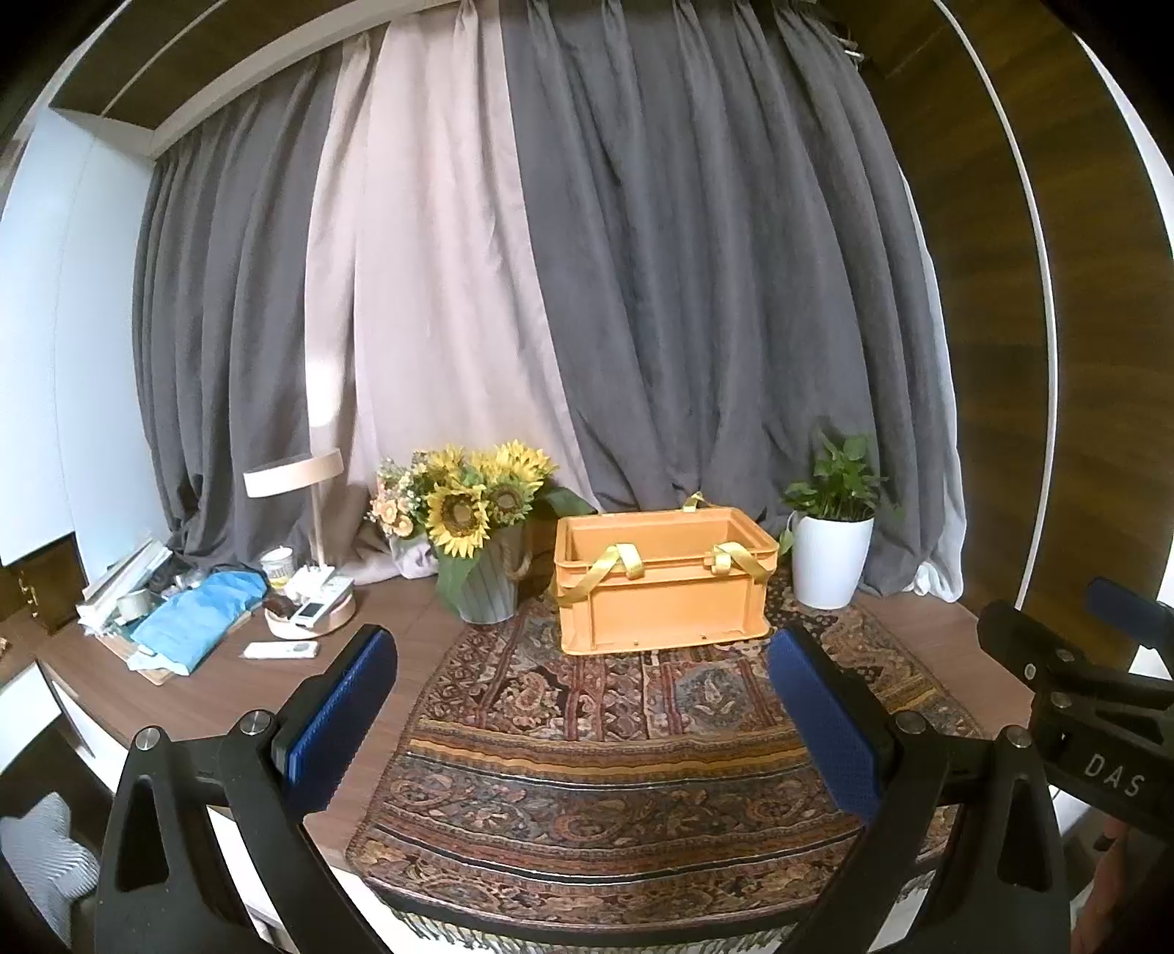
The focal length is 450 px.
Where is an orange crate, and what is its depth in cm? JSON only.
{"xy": [663, 580], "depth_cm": 55.5}
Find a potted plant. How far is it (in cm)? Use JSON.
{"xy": [833, 544], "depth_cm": 60.0}
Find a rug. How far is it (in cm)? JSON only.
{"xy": [624, 742], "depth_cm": 42.6}
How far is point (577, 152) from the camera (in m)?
0.577
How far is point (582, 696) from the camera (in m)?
0.503
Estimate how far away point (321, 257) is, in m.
0.657
